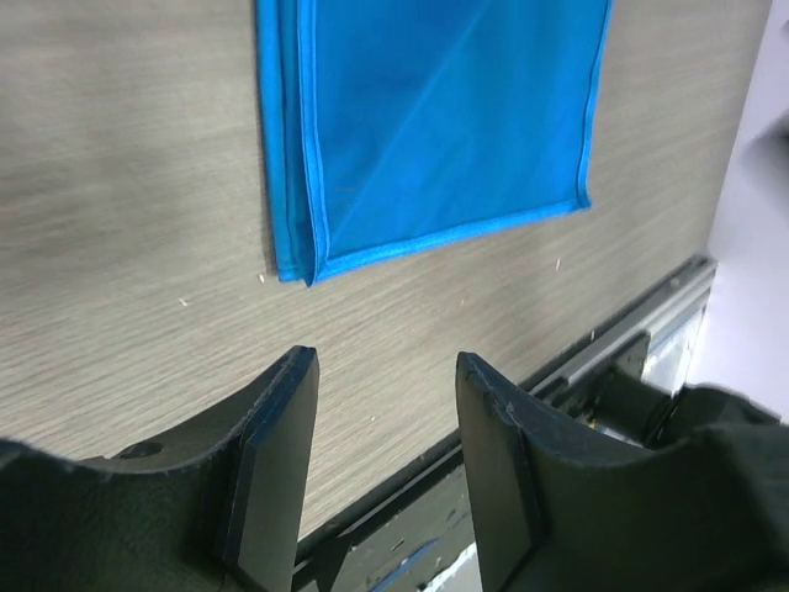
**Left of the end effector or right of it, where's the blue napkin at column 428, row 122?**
right

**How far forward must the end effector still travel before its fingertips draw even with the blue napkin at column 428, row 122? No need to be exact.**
approximately 14 cm

